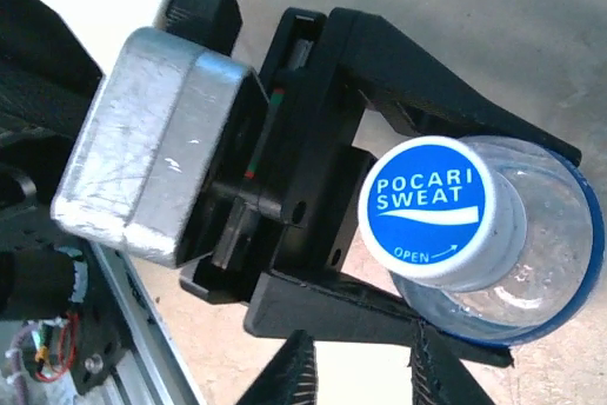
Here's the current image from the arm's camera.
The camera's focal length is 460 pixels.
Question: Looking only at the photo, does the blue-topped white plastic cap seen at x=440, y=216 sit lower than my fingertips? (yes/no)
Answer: no

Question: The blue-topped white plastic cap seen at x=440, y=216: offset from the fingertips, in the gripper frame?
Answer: 1.5 cm to the right, 2.8 cm up, 0.9 cm forward

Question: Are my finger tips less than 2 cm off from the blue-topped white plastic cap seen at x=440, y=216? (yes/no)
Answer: no

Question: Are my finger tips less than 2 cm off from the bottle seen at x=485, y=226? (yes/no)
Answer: no

